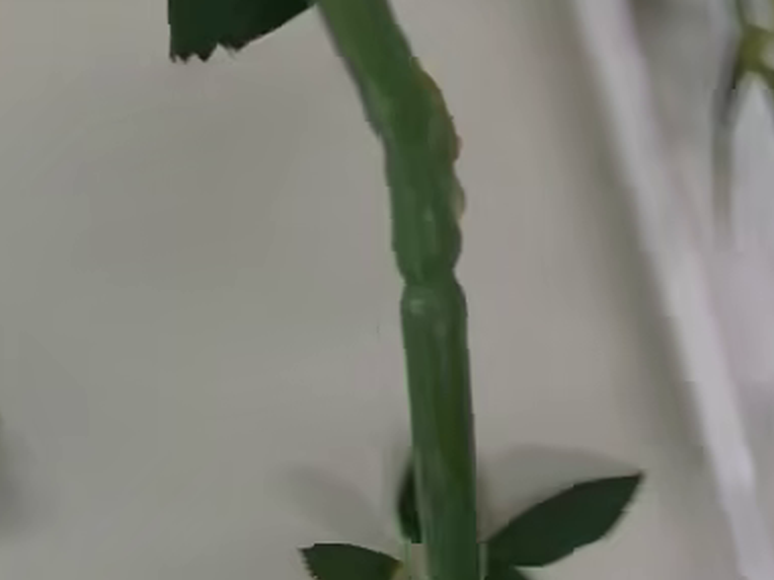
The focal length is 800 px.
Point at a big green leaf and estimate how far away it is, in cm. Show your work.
Pixel: (558, 526)
Edge pixels: (553, 495), (581, 547)
Size in pixels = √((581 − 553)² + (547 − 495)²) = 59 px
Real size ≈ 2.6 cm
Depth = focal length × real size / size in pixels = 800 × 2.6 / 59 = 35.3 cm
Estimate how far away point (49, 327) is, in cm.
39.0
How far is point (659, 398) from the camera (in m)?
0.316
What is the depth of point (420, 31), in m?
0.296
